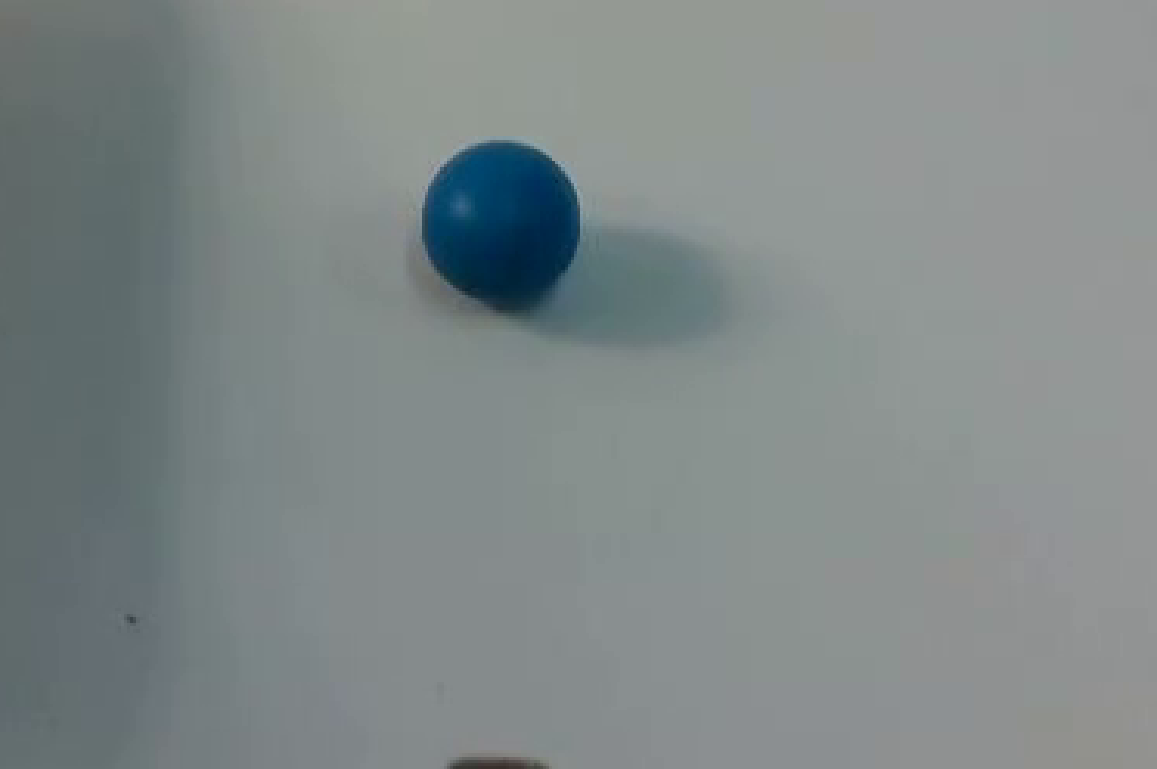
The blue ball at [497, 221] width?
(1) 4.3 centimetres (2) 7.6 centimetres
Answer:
1
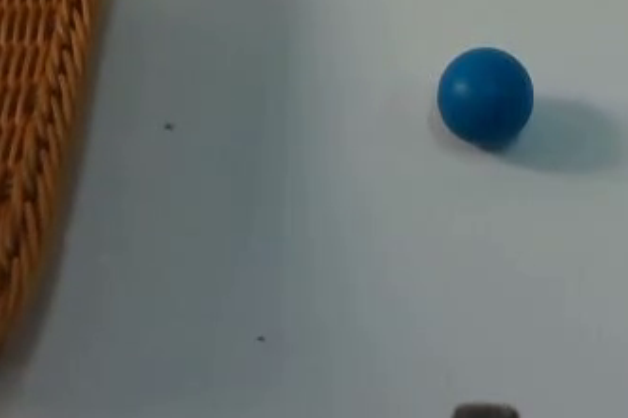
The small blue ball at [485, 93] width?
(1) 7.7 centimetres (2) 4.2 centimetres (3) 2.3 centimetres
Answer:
2
